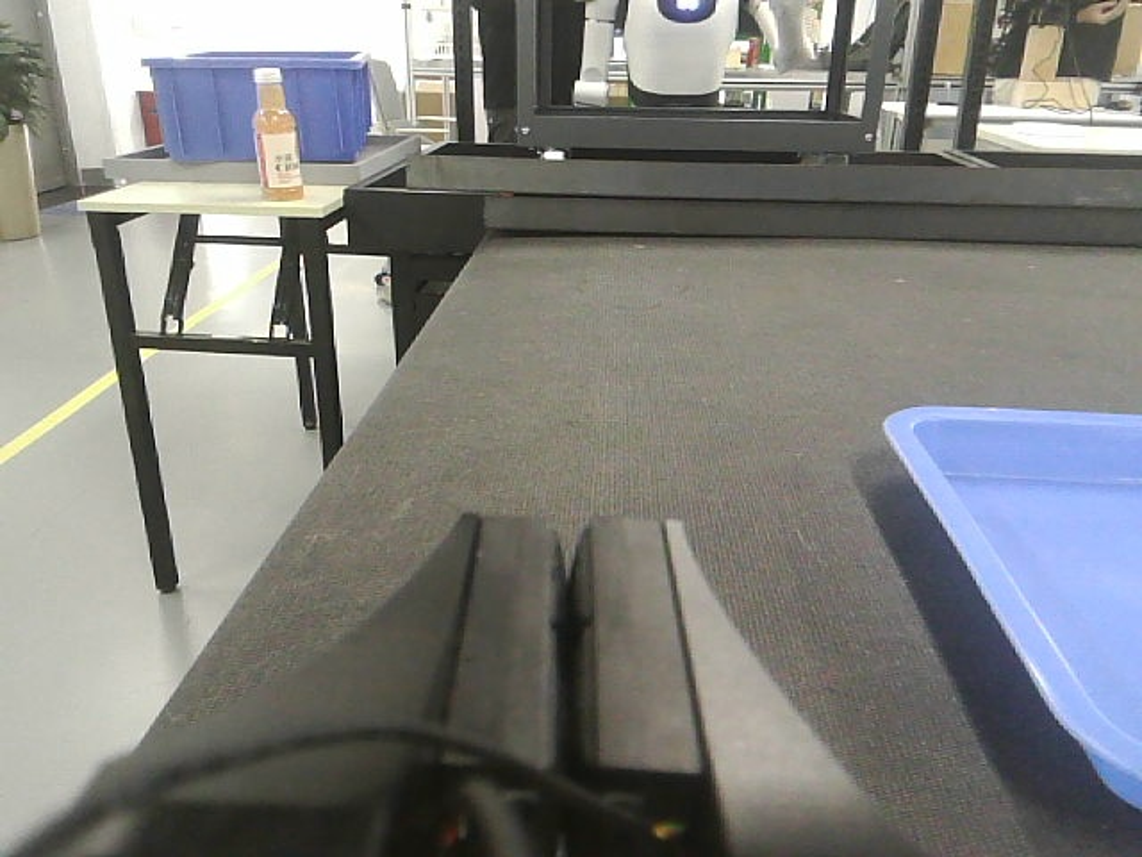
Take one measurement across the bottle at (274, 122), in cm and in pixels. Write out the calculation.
True size ≈ 17.9 cm
Edges: (270, 69), (282, 199)
Size in the image = √((282 - 270)² + (199 - 69)²) = 131 px
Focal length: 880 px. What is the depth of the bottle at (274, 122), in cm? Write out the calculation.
Depth = focal length · true size / size in the image = 880 · 17.9 / 131 = 120.2 cm
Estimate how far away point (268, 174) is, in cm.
120.5
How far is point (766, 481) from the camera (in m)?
0.46
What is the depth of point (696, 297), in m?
0.78
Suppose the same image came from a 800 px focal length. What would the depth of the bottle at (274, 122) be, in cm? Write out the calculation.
Depth = focal length · true size / size in the image = 800 · 17.9 / 131 = 109.3 cm
